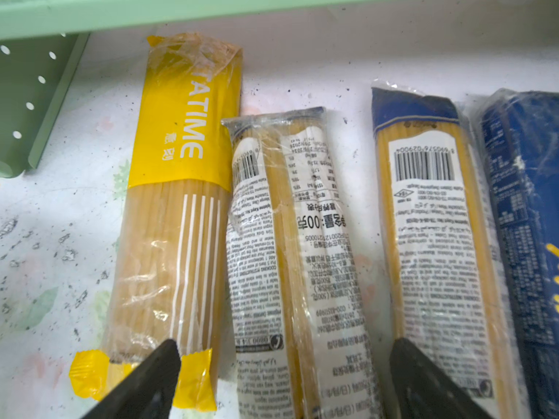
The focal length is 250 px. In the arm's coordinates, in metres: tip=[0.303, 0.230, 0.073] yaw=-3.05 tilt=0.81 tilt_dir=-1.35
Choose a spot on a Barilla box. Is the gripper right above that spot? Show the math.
Barilla box: pixel (556, 208)
Where the gripper would land: (291, 341)
Error right in the image ≈ 0.141 m
Error up in the image ≈ 0.060 m
Image right, in the arm's axes = (cos(yaw), sin(yaw)) = (cos(-3.05), sin(-3.05)) = (-0.996, -0.091)
Image up, in the arm's axes = (-sin(yaw), cos(yaw)) = (0.091, -0.996)
Move = error right × image right + error up × image up = 0.141 × (-0.996, -0.091) + 0.060 × (0.091, -0.996) = (-0.135, -0.073) m
Goal = tip + move = (0.303, 0.230) + (-0.135, -0.073) = (0.168, 0.157) m
Length of the move = √((-0.135)² + (-0.073)²) = 0.153 m
Lined up (within 0.02 m)? 0.153 ≥ 0.02, so no
